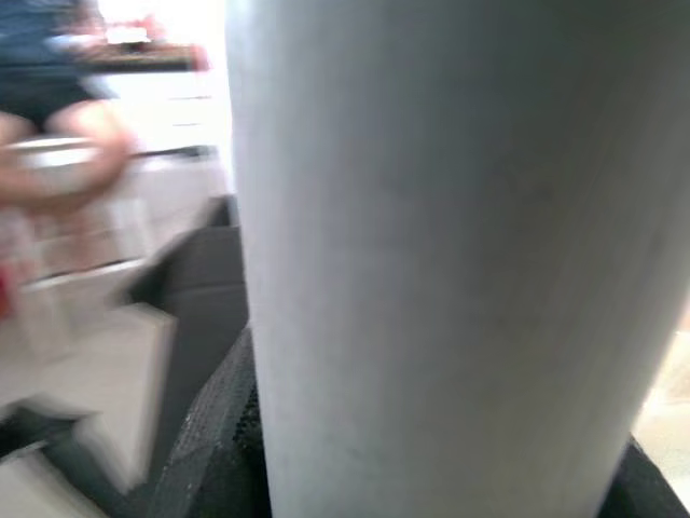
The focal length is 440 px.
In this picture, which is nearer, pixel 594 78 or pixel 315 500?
pixel 594 78

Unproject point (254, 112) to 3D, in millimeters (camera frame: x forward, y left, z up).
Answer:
(47, 10, 15)

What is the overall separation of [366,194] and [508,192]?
14 mm

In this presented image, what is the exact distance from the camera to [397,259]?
0.047 m

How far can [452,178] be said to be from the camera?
0.043 meters

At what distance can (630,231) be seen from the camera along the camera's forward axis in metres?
0.046

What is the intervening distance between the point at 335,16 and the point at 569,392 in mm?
50

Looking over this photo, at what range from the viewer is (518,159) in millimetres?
42

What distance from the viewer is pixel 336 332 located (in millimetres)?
53

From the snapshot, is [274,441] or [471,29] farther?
[274,441]

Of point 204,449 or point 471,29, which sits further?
point 204,449

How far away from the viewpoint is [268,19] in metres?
0.043

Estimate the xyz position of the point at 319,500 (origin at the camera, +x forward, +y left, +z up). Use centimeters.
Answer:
(6.1, 0.4, -3.5)

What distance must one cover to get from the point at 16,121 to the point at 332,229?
1.090m

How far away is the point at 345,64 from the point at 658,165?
0.033 metres

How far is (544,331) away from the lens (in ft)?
0.162

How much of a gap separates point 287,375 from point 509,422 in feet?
0.095

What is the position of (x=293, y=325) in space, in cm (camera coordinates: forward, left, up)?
(5.5, 0.6, -0.9)

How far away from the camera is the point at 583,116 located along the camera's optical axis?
0.041 metres

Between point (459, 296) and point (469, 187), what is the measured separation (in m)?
0.012

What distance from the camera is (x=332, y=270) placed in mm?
50
